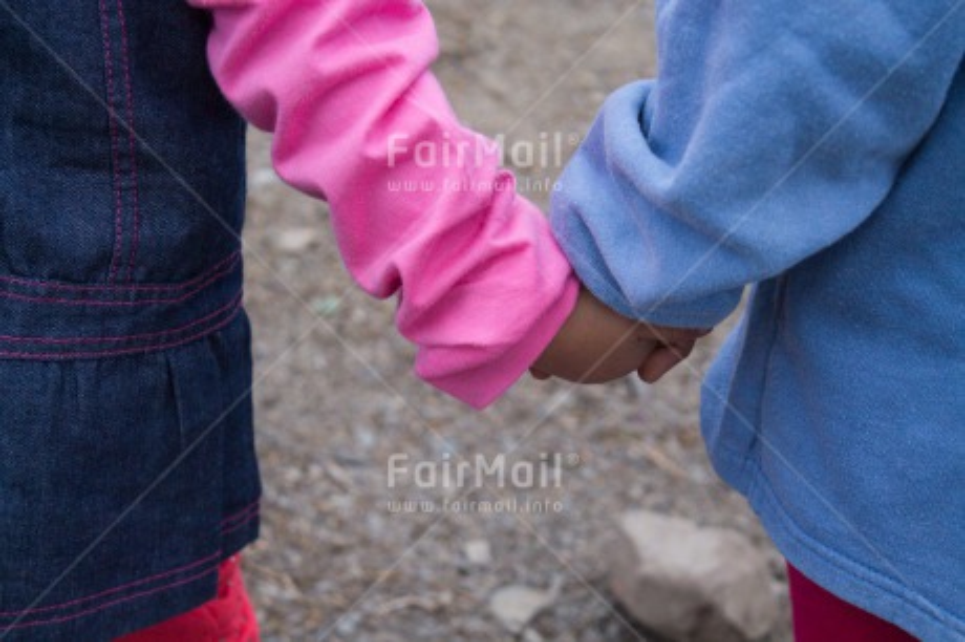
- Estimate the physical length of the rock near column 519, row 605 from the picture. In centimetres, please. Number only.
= 6
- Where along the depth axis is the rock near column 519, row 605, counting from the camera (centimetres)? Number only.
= 180
